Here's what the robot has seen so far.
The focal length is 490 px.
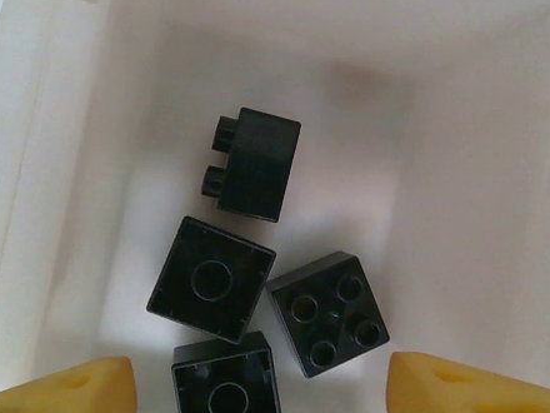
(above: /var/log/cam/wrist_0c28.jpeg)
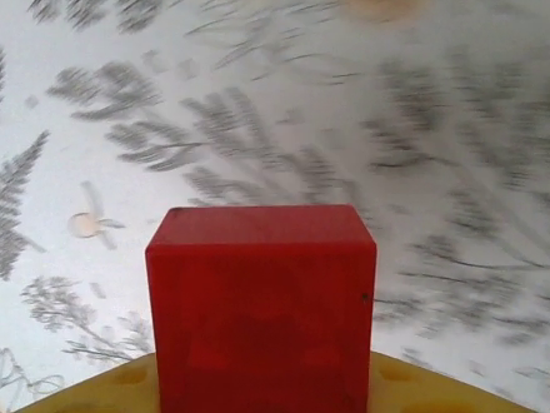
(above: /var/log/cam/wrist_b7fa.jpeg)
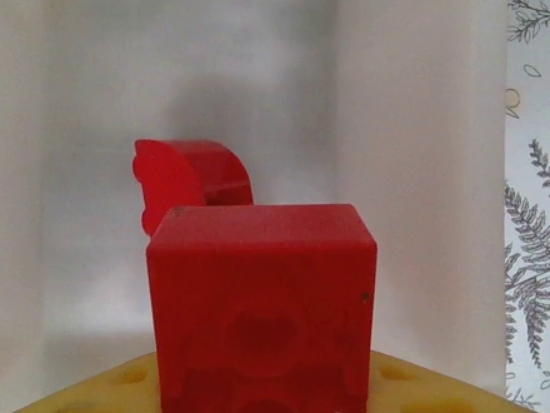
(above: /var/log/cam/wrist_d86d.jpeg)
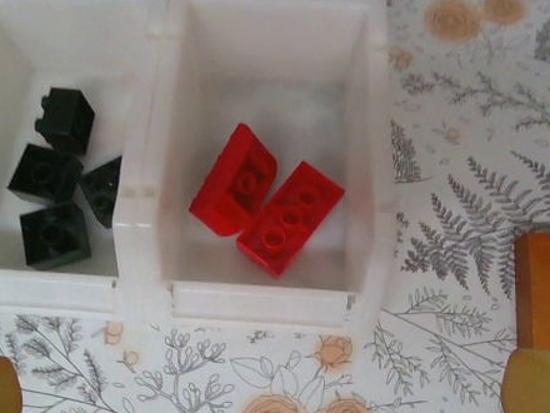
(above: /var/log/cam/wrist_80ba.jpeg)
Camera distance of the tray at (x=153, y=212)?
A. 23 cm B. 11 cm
A
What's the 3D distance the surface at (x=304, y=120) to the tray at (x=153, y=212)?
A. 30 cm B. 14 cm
B
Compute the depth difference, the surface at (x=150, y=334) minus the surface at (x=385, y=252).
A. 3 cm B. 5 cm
B
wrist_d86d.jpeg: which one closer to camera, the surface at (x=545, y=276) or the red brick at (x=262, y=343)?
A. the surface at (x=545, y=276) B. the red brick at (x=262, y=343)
B
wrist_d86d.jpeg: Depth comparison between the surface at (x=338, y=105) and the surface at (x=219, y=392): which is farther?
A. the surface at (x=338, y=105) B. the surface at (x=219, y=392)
A
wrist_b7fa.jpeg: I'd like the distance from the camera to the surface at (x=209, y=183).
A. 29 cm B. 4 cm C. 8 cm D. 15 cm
D
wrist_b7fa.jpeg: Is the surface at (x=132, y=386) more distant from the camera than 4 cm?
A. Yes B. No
A
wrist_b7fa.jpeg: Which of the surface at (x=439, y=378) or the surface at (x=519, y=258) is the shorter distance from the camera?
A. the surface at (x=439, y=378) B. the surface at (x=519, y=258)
A
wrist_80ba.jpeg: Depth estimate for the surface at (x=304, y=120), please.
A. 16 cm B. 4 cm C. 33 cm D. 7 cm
C
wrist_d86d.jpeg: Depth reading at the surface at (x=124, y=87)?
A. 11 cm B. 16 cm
B
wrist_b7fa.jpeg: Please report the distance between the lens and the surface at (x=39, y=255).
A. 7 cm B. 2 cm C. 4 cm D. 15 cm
D
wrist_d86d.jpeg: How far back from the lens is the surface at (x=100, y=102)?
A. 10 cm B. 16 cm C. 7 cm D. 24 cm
B
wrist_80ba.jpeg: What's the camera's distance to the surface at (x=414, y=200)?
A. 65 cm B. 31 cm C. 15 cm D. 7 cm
B
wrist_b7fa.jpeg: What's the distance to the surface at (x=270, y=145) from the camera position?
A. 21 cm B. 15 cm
B
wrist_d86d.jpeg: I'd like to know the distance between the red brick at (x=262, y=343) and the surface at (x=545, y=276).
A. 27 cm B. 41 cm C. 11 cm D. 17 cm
D
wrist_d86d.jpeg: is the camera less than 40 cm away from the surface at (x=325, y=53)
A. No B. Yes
B
